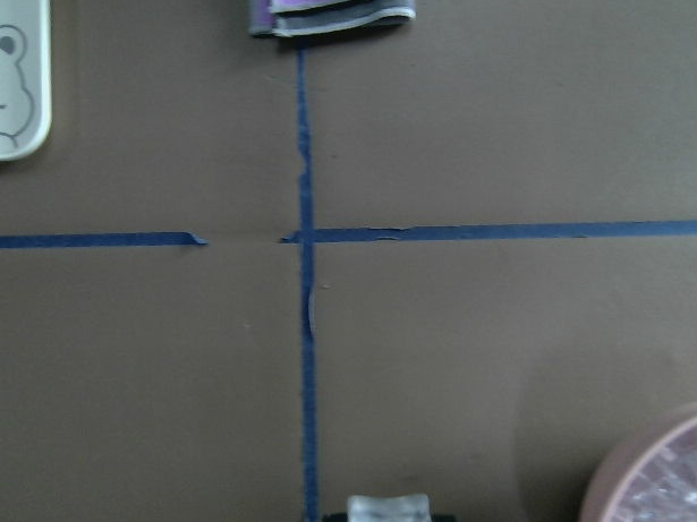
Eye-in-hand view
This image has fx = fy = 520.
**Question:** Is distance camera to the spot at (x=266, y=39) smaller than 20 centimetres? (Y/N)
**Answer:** N

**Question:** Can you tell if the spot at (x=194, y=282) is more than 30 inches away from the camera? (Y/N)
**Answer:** N

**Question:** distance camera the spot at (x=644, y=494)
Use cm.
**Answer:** 29.5 centimetres

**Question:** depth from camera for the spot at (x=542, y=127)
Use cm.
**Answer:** 37.1 centimetres

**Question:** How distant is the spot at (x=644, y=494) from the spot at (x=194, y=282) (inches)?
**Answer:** 12.5 inches

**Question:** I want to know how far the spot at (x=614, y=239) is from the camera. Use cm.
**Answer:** 36.2 centimetres

